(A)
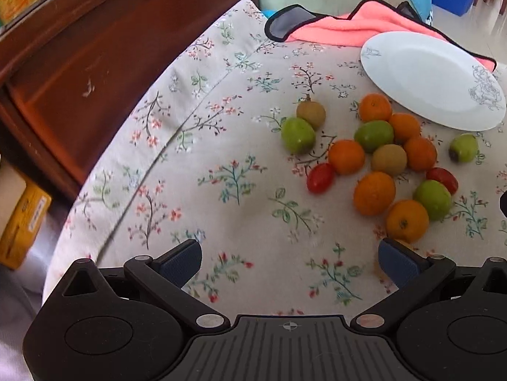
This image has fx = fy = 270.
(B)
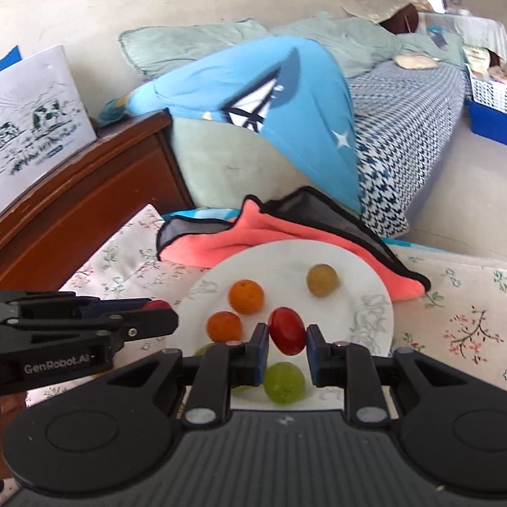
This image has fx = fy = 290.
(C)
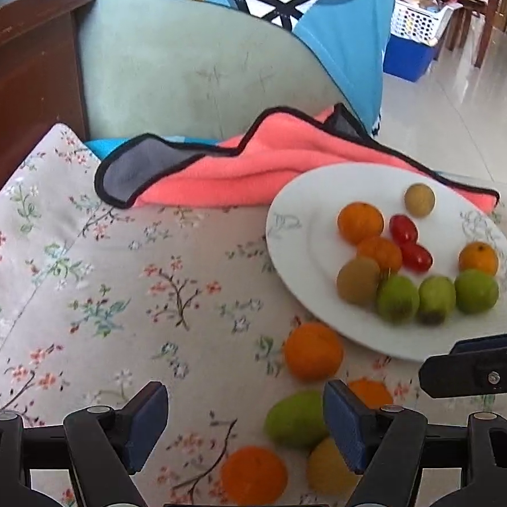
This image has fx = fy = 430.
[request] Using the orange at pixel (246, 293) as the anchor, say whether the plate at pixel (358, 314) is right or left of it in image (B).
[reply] right
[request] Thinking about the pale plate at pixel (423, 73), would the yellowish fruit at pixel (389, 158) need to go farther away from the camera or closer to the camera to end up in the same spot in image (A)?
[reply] farther
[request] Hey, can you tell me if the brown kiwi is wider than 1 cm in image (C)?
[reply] yep
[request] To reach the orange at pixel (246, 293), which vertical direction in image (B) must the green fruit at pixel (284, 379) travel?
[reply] up
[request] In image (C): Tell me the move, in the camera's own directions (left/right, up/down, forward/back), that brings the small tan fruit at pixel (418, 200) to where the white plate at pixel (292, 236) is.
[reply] left by 10.9 cm, down by 3.5 cm, back by 2.4 cm
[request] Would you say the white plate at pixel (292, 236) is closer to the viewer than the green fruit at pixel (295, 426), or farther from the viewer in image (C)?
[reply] farther
